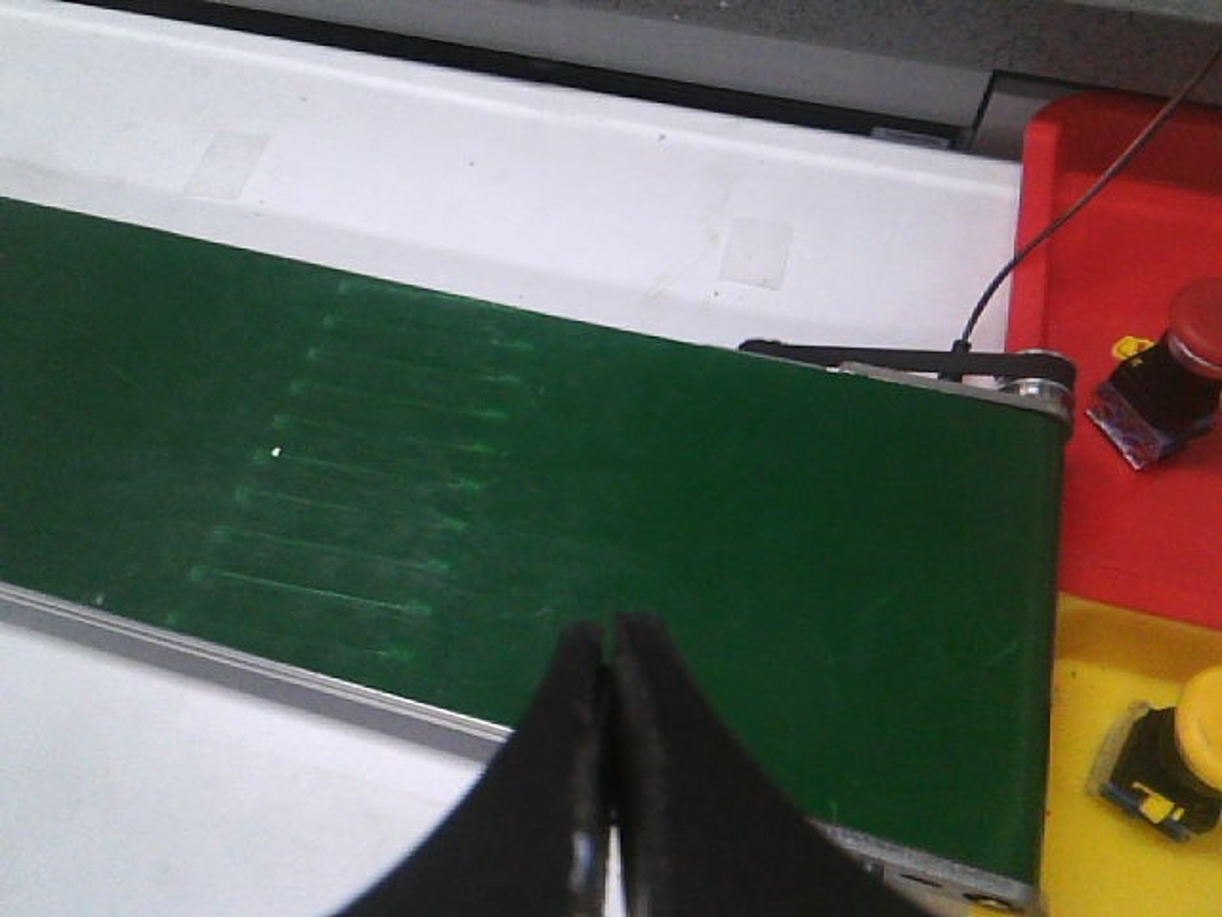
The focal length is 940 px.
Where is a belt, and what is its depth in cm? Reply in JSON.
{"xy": [575, 440], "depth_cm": 32.2}
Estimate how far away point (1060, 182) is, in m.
0.45
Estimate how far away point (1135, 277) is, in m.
0.43
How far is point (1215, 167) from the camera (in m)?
0.44
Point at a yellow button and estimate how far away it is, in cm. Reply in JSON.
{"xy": [1194, 734], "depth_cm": 26.3}
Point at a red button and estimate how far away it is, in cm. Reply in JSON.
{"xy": [1194, 335], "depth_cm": 32.7}
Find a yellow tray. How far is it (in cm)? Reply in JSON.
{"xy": [1127, 660], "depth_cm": 34.2}
